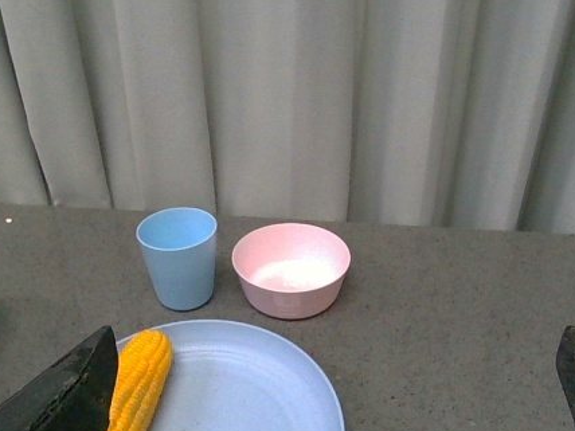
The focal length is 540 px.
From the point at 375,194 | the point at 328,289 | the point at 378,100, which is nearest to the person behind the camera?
the point at 328,289

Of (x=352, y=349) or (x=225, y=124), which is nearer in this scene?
(x=352, y=349)

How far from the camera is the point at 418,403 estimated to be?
435 millimetres

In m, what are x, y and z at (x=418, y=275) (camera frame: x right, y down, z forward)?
(0.144, 0.067, 0.591)

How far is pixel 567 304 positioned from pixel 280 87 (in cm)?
38.2

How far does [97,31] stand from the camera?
61.0cm

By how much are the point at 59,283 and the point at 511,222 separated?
1.788 feet

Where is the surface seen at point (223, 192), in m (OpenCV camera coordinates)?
(-0.085, -0.030, 0.710)

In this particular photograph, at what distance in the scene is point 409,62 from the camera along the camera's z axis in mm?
588

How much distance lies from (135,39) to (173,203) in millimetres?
218

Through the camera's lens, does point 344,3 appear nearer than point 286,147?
Yes

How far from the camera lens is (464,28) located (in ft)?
1.92

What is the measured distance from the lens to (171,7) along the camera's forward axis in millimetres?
562

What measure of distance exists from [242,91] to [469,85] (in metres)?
0.27

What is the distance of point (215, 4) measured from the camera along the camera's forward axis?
22.91 inches

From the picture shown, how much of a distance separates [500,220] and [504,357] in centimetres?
24.5

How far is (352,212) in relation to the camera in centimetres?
71.5

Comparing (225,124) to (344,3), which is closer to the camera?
(344,3)

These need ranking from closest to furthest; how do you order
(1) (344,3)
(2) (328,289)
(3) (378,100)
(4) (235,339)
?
(4) (235,339)
(2) (328,289)
(1) (344,3)
(3) (378,100)

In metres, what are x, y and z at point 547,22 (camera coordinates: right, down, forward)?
(0.266, -0.199, 0.548)

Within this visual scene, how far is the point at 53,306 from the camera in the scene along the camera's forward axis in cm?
54.7

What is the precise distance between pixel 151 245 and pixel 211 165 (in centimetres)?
18.3

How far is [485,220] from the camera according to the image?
68.8cm
